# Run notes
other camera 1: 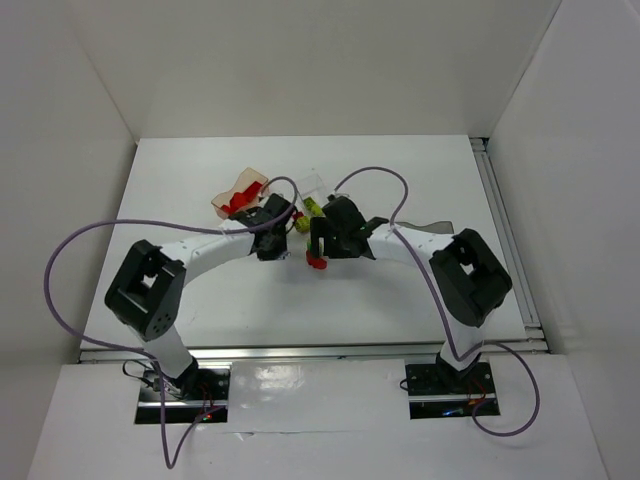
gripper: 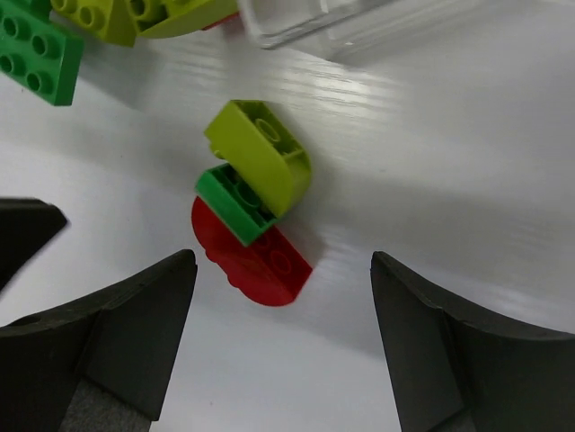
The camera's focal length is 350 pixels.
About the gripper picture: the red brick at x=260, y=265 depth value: 6 inches
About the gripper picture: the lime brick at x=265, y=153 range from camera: 5 inches
